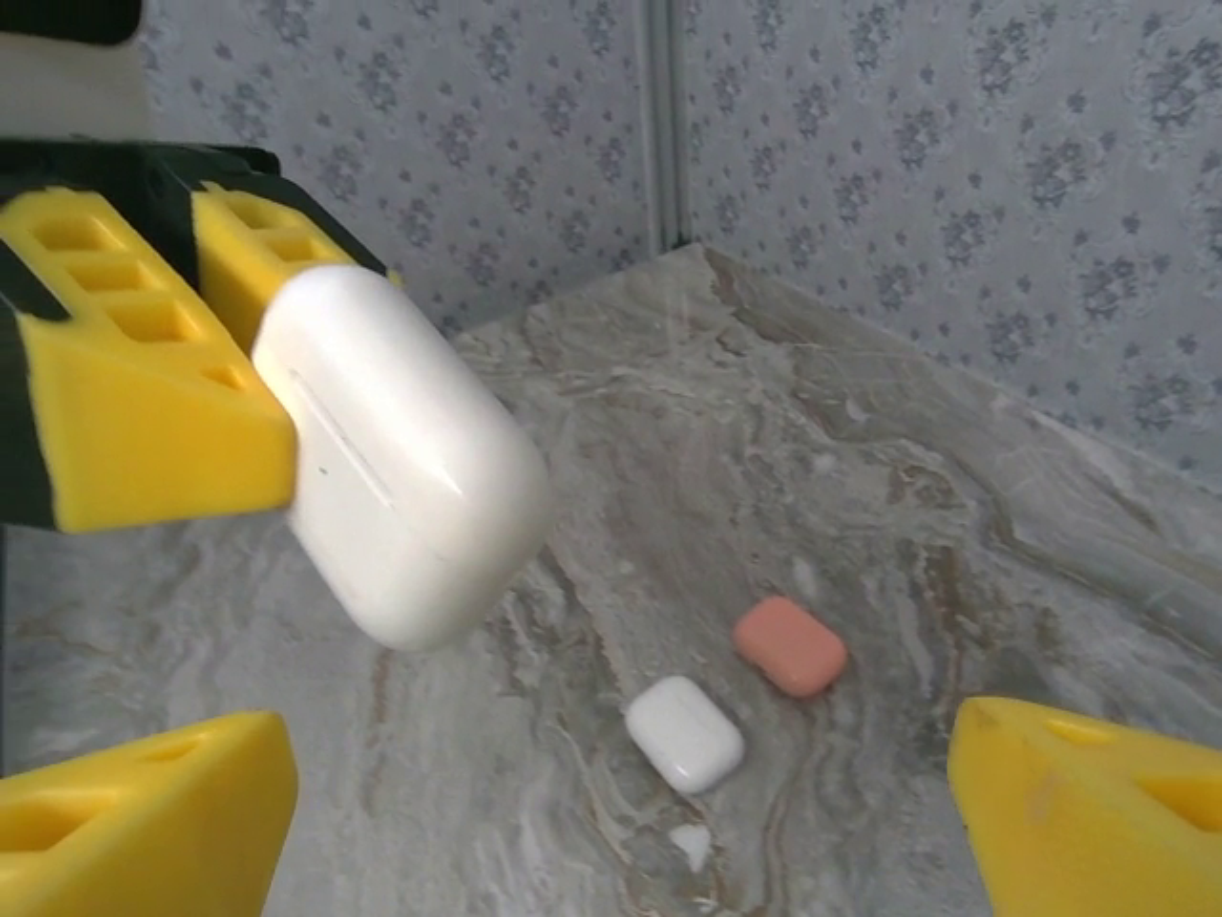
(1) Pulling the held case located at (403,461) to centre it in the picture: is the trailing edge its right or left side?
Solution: Left
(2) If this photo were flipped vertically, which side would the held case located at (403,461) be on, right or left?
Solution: Left
